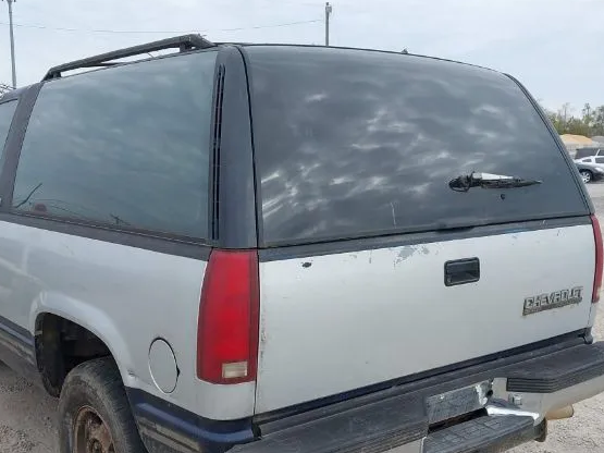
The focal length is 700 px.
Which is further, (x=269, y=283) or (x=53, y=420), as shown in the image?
(x=53, y=420)

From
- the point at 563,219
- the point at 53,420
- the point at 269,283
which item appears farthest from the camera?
the point at 53,420

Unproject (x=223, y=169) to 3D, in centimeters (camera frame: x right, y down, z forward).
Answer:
(-26, -18, 228)

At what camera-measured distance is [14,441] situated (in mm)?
3980

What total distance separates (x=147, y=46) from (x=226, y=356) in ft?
5.20

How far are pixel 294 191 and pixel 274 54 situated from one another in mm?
562

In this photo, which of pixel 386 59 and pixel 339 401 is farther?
pixel 386 59

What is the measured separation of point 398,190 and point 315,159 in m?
0.37

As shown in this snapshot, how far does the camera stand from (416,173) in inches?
105

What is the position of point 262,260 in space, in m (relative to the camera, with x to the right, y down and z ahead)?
(-0.12, 0.11, 2.18)

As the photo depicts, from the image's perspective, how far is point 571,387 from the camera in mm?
2872

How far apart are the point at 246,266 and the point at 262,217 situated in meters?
0.18

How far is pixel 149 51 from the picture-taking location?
312cm

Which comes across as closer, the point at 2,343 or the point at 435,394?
the point at 435,394

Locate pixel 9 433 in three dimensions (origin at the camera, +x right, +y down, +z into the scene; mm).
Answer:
(-1751, 1239, 4090)

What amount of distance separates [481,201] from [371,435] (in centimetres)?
108

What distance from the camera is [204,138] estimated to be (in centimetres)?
241

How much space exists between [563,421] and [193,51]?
3.12 metres

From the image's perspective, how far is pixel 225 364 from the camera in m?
2.14

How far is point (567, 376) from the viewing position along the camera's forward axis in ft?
9.32

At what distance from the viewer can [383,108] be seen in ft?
8.95

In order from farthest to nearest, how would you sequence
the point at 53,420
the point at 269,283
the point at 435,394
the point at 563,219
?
the point at 53,420 → the point at 563,219 → the point at 435,394 → the point at 269,283

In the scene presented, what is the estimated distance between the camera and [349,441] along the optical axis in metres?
2.20
